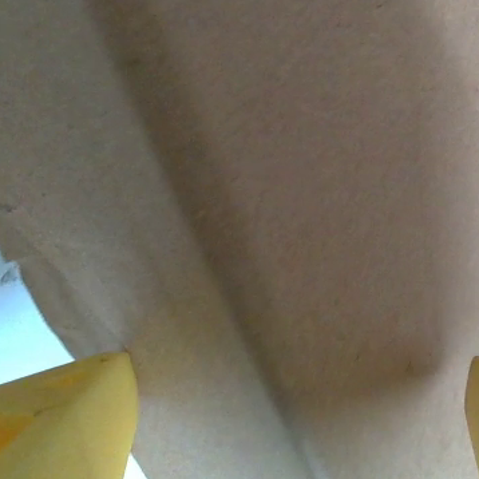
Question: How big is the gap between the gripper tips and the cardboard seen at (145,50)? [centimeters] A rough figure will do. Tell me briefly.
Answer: Close to 6 cm.

